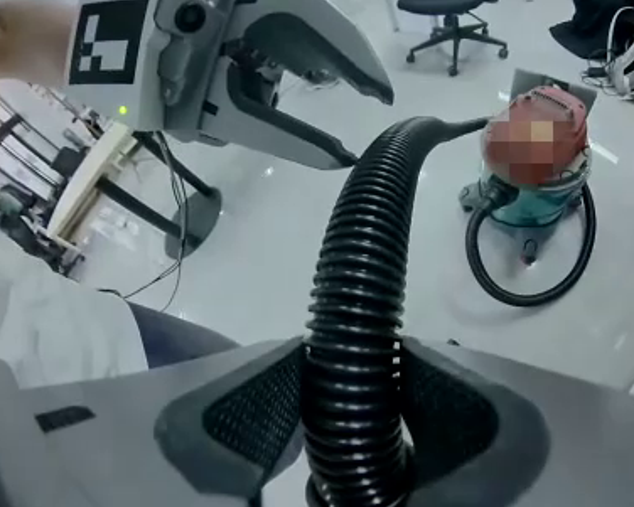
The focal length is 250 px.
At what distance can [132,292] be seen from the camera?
1.763m

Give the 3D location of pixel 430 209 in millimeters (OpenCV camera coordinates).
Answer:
(451, -169, 933)

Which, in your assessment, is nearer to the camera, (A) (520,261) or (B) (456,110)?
(A) (520,261)

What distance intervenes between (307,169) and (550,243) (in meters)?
1.193

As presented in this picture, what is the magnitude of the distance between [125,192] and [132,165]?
2.862 metres

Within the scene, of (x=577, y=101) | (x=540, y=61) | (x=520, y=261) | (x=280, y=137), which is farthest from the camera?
(x=540, y=61)

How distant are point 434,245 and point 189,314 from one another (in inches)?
50.35

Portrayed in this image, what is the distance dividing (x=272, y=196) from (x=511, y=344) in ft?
4.249

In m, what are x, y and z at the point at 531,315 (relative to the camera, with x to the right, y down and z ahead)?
(0.660, 0.219, 0.630)

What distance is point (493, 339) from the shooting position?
2.219ft

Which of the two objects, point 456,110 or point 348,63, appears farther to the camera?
point 456,110

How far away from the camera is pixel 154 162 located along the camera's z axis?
2.708 metres

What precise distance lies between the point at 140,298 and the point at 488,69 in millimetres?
2715

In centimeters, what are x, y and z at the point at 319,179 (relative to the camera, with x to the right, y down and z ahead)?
(0.8, -38.5, 128.9)

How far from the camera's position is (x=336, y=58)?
0.109 m

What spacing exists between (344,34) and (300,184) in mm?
1266

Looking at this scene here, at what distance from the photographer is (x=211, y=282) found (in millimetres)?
1369

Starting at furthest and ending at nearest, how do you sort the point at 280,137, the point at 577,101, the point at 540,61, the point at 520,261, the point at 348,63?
the point at 540,61 → the point at 520,261 → the point at 577,101 → the point at 280,137 → the point at 348,63

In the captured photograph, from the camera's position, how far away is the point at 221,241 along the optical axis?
4.776 ft

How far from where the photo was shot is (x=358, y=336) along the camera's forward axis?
0.303ft

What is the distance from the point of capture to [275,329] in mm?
1071

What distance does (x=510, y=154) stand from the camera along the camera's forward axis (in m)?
0.474

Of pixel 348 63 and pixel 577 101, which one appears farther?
pixel 577 101
